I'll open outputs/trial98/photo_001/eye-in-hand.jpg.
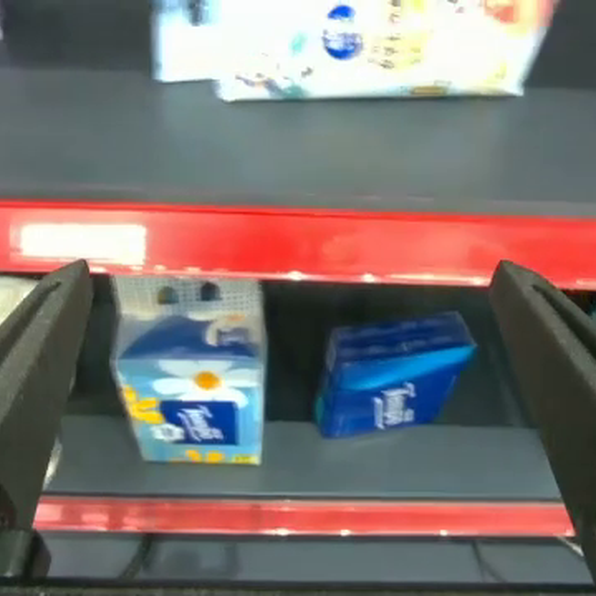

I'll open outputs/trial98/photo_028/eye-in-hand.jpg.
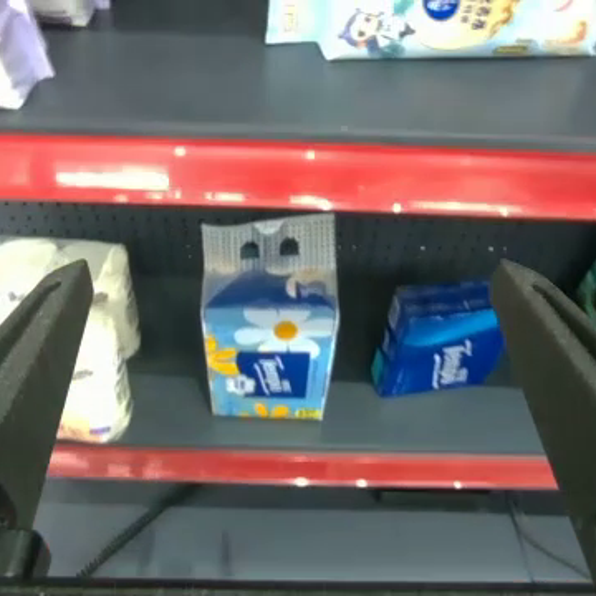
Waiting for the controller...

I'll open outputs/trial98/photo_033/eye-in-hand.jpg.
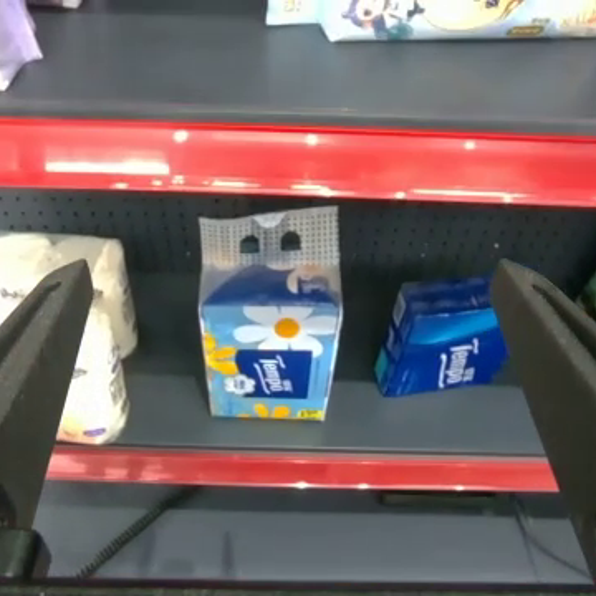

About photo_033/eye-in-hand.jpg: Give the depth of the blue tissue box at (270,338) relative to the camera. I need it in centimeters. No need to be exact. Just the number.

53

